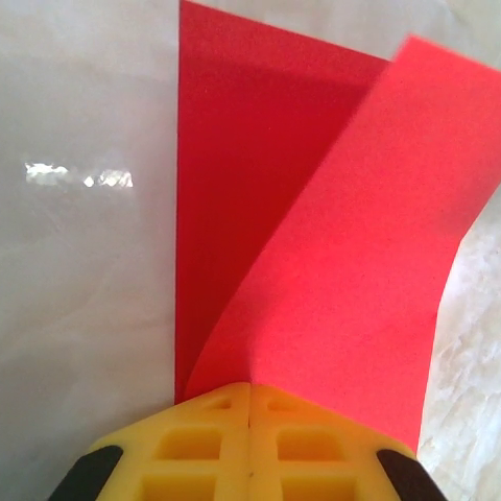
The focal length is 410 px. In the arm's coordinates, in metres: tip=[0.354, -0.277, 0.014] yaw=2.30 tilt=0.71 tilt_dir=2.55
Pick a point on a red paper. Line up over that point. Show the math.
Red paper: at (340, 167)
Where the gripper would land: (245, 400)
Error right in the image: about 0.027 m
Error up in the image: about 0.051 m
Image right, in the arm's axes = (cos(yaw), sin(yaw)) = (cos(2.30), sin(2.30)) = (-0.666, 0.746)
Image up, in the arm's axes = (-sin(yaw), cos(yaw)) = (-0.746, -0.666)
Move = error right * image right + error up * image up = 0.027 * (-0.666, 0.746) + 0.051 * (-0.746, -0.666) = (-0.056, -0.014) m
Target = tip + move = (0.354, -0.277) + (-0.056, -0.014) = (0.298, -0.291) m
Length of the move = sqrt((-0.056)^2 + (-0.014)^2) = 0.058 m
Lined up to begin with (within 0.02 m)? 0.058 >= 0.02, so no
